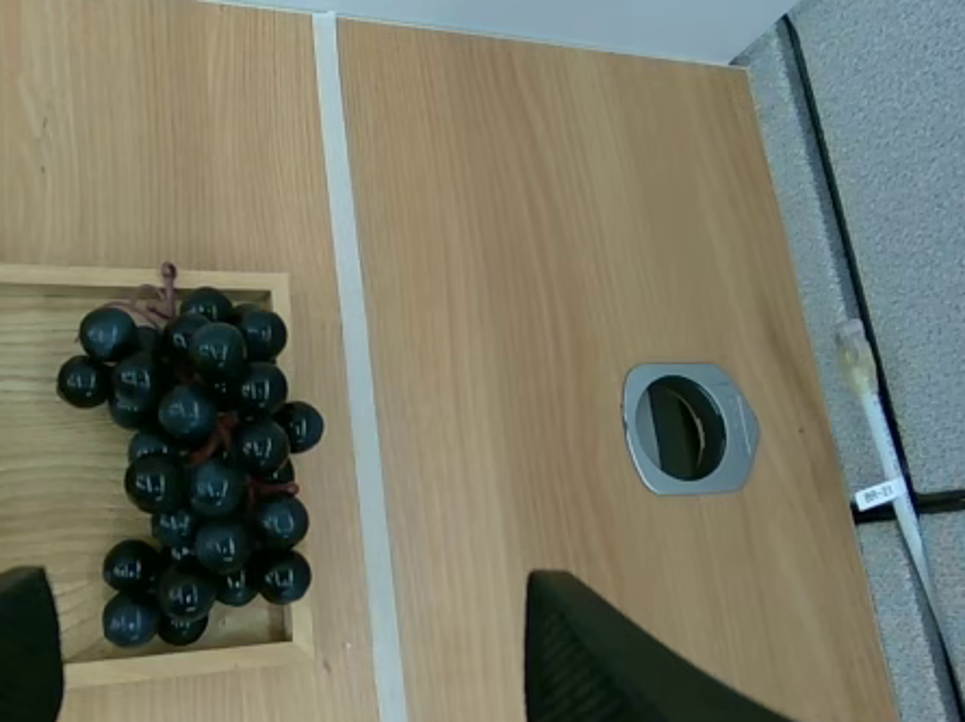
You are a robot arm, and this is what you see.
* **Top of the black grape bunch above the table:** 6.9 cm.
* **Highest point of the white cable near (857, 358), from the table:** 6.4 cm.
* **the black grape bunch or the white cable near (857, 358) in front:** The black grape bunch.
